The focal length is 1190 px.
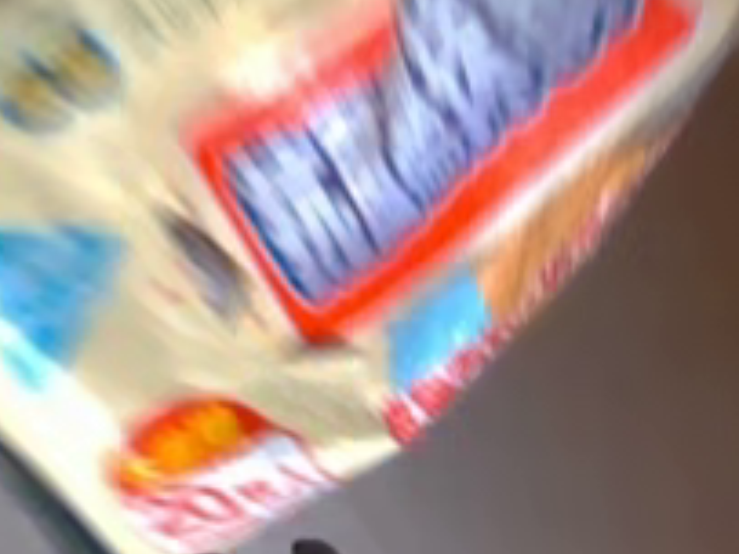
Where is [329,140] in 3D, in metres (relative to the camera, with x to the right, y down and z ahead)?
(-0.006, -0.020, 0.173)

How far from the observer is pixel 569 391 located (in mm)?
244

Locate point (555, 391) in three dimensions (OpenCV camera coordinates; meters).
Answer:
(0.036, 0.023, 0.244)

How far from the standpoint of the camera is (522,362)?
0.24 metres

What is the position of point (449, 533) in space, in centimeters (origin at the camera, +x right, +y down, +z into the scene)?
(1.6, 5.3, 25.4)

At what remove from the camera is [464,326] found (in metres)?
0.18

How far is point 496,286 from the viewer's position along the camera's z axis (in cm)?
18.0

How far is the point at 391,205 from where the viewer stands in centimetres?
17.5

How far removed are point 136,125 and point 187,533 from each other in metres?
0.07

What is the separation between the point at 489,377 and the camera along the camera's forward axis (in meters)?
0.24

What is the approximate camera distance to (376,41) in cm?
16.8

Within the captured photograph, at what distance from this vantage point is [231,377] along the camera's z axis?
0.18 m

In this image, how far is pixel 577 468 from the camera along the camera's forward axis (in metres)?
0.25
